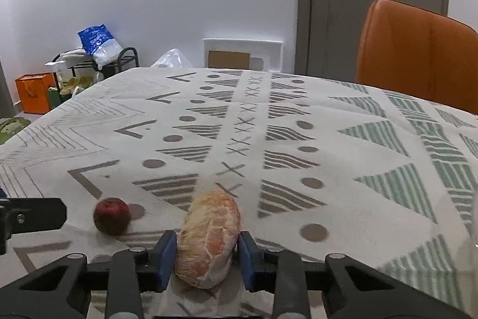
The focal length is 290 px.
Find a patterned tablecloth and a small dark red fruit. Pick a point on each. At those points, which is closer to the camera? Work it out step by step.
Patterned tablecloth: at (277, 130), depth ≈ 27.4 cm
Small dark red fruit: at (111, 216), depth ≈ 17.5 cm
Comparison: 17.5 < 27.4
Closer: small dark red fruit
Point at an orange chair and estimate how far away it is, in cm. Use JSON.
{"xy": [427, 57], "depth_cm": 51.4}
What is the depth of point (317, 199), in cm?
19.5
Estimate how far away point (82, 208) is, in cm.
19.9
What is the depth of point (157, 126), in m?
0.291
